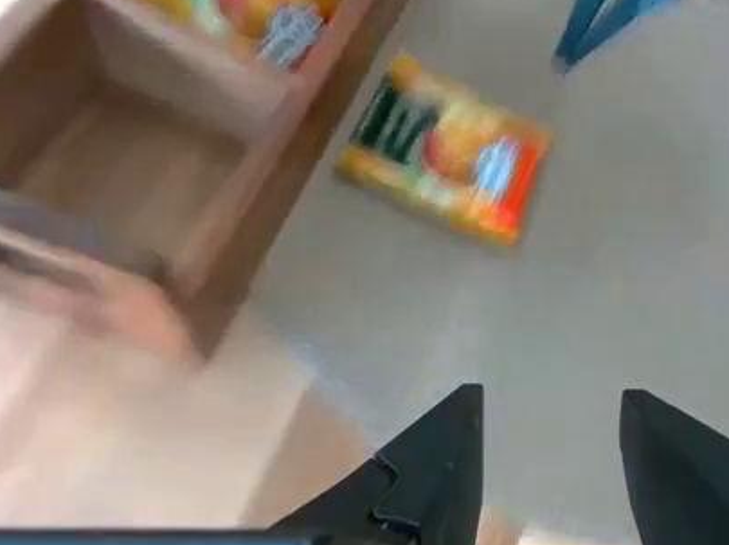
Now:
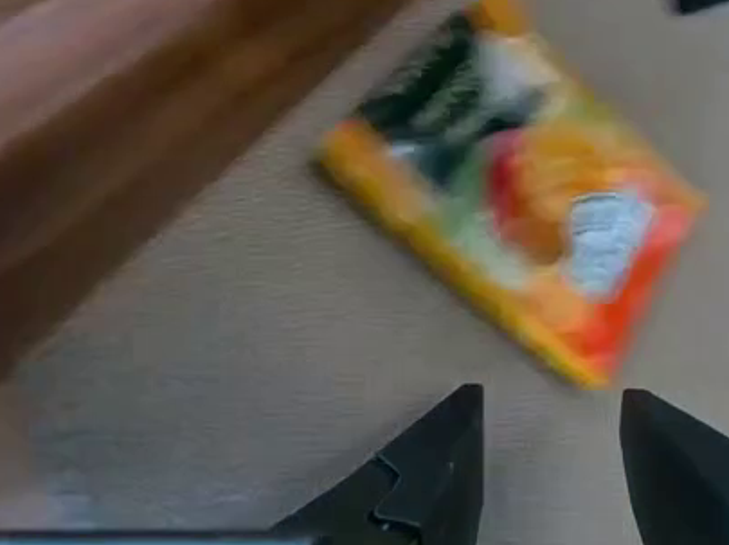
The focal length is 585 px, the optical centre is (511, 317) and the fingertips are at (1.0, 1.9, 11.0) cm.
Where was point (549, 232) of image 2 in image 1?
[466, 171]
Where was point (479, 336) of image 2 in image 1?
[443, 240]
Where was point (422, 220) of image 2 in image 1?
[395, 182]
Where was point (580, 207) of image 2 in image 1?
[476, 160]
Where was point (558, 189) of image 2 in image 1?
[462, 153]
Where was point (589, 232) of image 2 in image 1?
[488, 166]
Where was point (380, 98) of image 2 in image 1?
[361, 129]
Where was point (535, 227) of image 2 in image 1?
[456, 170]
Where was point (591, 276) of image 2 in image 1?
[495, 185]
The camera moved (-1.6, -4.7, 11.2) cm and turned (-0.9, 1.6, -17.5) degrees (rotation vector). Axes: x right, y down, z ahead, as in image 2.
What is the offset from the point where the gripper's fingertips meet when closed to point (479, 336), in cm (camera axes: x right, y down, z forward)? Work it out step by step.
Same point in image 1: (443, 240)
Lens distortion: small
Without the rotation = (443, 240) rotated by (0.9, -1.6, 17.5) degrees = (454, 211)
Shift in y = 211 - 336 = -125 px
Pixels from centre = 211 - 317 = -106 px
Depth = (focal length × move down - pixels from centre × move ahead) / shift = (585 × (-4.7) - (-106) × 11.2) / (-125) = (-2749.5 - (-1187.2)) / (-125) = -1562.3 / (-125) = 12.5 cm
Right of the camera = (x - centre x) × depth / focal length = (479 - 511) × 12.5 / 585 = -0.7 cm
Down from the camera = (y - centre y) × depth / focal length = (336 - 317) × 12.5 / 585 = 0.4 cm
From the fingertips = (right, down, depth) - fingertips = (-0.7, 0.4, 12.5) - (1.0, 1.9, 11.0) = (-1.7, -1.5, 1.5) cm
Is that point where the fingertips would close? no
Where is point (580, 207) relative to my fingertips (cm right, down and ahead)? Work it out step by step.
Same point in image 1: (476, 160)
Lens distortion: small
Without the rotation = (476, 160) rotated by (0.9, -1.6, 17.5) degrees = (510, 144)
Shift in x = 510 - 580 = -70 px
Pixels from centre = 510 - 511 = -1 px
Depth = (focal length × move right - pixels from centre × move ahead) / shift = (585 × (-1.6) - (-1) × 11.2) / (-70) = (-936 - (-11.2)) / (-70) = -924.8 / (-70) = 13.2 cm
Right of the camera = (x - centre x) × depth / focal length = (580 - 511) × 13.2 / 585 = 1.6 cm
Down from the camera = (y - centre y) × depth / focal length = (207 - 317) × 13.2 / 585 = -2.5 cm
From the fingertips = (right, down, depth) - fingertips = (1.6, -2.5, 13.2) - (1.0, 1.9, 11.0) = (0.6, -4.4, 2.2) cm
Is that point where the fingertips would close? no
